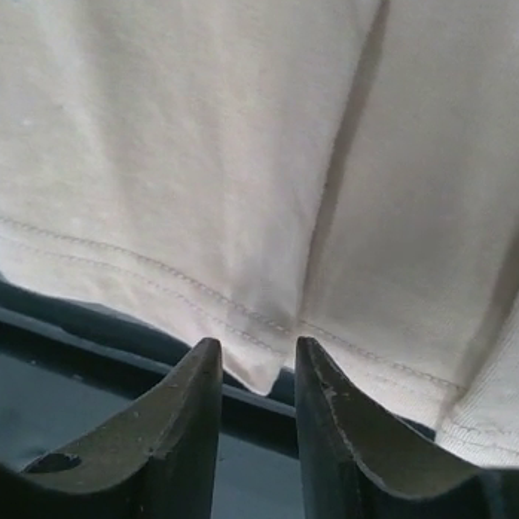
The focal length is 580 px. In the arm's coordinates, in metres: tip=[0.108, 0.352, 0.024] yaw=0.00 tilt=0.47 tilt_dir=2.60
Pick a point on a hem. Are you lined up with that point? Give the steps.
Hem: at (260, 378)
Going straight down, the gripper lands at: (269, 328)
Error right in the picture ≈ -0.002 m
Error up in the picture ≈ -0.019 m
Picture right, in the arm's axes = (cos(yaw), sin(yaw)) = (cos(0.00), sin(0.00)) = (1.000, 0.000)
Picture up, in the arm's axes = (-sin(yaw), cos(yaw)) = (0.000, 1.000)
Move = error right * picture right + error up * picture up = -0.002 * (1.000, 0.000) + (-0.019) * (0.000, 1.000) = (-0.002, -0.019) m
New position = tip + move = (0.108, 0.352) + (-0.002, -0.019) = (0.106, 0.333) m
Distance to move = sqrt((-0.002)^2 + (-0.019)^2) = 0.019 m
Lined up (within 0.02 m)? 0.019 < 0.02, so yes
